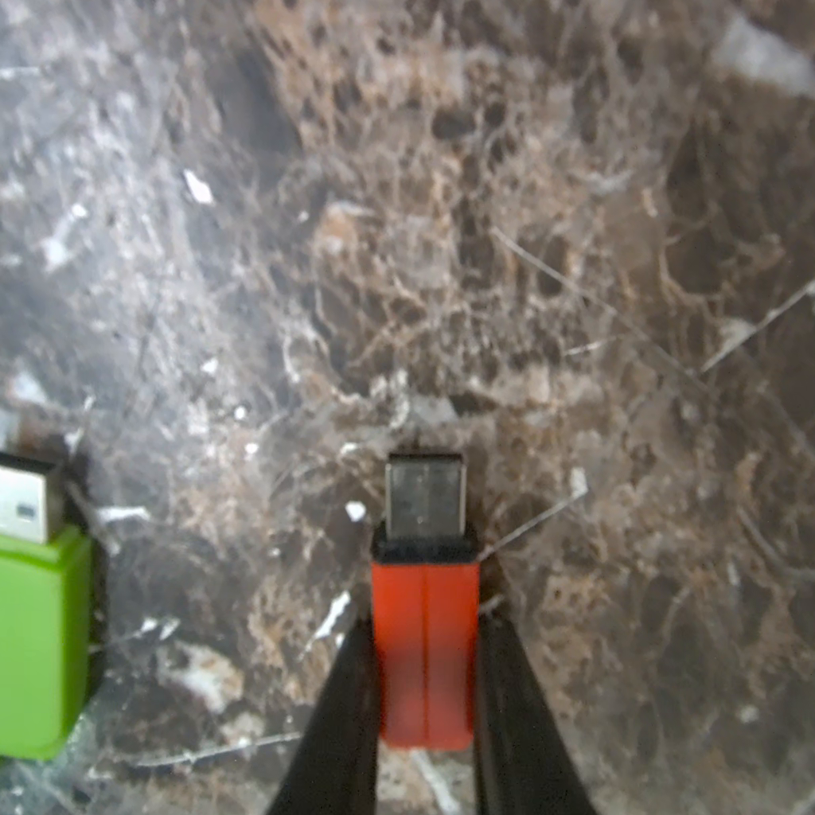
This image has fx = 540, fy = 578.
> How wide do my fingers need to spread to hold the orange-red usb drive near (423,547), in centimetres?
Around 1.7 centimetres across.
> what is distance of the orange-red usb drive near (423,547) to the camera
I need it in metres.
I'd say 0.083 metres.
